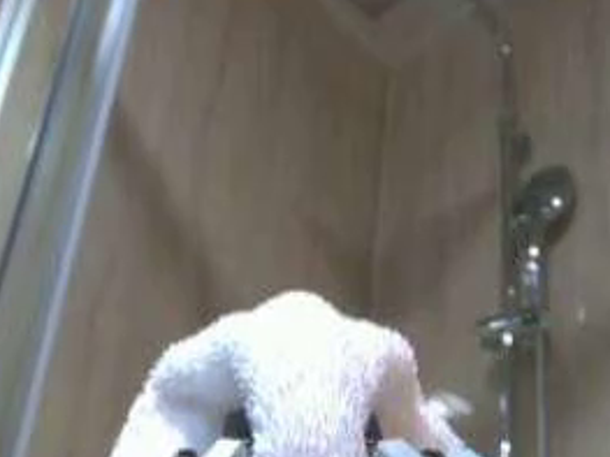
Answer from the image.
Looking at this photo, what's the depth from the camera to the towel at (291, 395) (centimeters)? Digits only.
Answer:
20.2
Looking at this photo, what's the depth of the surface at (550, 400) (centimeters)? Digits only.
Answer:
124.6
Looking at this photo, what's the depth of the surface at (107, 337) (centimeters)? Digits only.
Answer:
119.6
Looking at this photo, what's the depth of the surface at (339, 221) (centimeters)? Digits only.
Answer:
164.2
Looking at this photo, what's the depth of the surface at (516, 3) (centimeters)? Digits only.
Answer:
163.2
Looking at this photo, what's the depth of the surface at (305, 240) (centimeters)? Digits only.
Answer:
155.9
